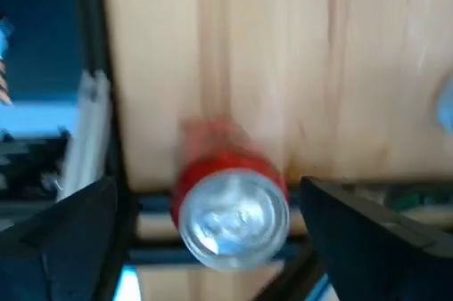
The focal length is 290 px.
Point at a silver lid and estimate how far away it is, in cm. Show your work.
Location: (234, 209)
Opposite edges: (179, 219), (288, 219)
Span in the image = 288 - 179 = 109 px
Physical span ≈ 5.5 cm
Depth = focal length × physical span / span in the image = 290 × 5.5 / 109 = 14.6 cm
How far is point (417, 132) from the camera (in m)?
0.255
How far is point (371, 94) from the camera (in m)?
0.247
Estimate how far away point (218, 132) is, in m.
0.261
